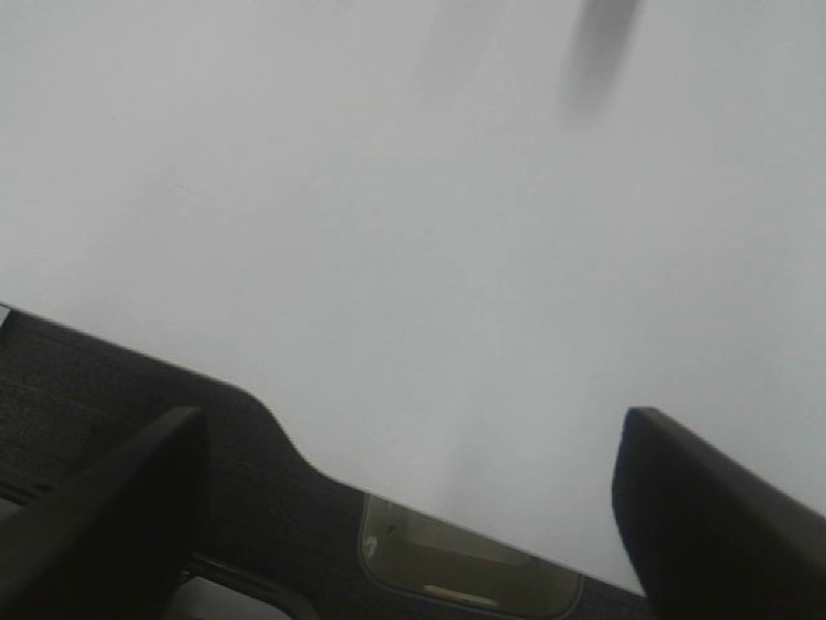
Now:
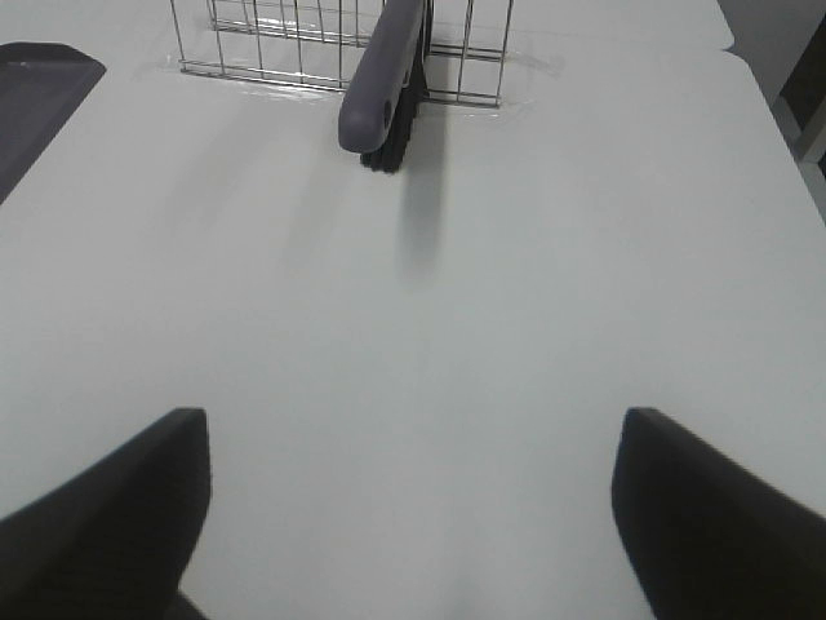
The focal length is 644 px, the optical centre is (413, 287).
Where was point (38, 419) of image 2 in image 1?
[141, 196]
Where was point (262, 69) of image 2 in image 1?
out of view
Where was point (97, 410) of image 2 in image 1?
[202, 200]
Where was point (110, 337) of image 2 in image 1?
[222, 117]
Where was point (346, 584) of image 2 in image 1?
[432, 448]
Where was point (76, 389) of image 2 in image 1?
[183, 171]
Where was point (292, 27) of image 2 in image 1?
out of view
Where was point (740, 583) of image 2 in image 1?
on the gripper
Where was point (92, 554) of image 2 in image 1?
on the gripper
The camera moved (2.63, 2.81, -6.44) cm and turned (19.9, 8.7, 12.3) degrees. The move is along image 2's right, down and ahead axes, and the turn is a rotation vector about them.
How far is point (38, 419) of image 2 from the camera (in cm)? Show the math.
In image 1: (141, 196)
Lens distortion: small
Corrected for the turn = (141, 196) rotated by (-19.9, -8.7, -12.3) degrees = (17, 502)
Parallax in y = 502 - 419 = 83 px
Pixels from centre = 502 - 287 = 215 px
Depth = (focal length × move down - pixels from centre × move ahead) / parallax = (644 × 2.81 - 215 × (-6.44)) / 83 = (1809.64 - (-1384.6)) / 83 = 3194.24 / 83 = 38.5 cm
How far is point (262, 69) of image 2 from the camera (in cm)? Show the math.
In image 1: out of view, so can't triangulate
Depth ≈ 60.6 cm
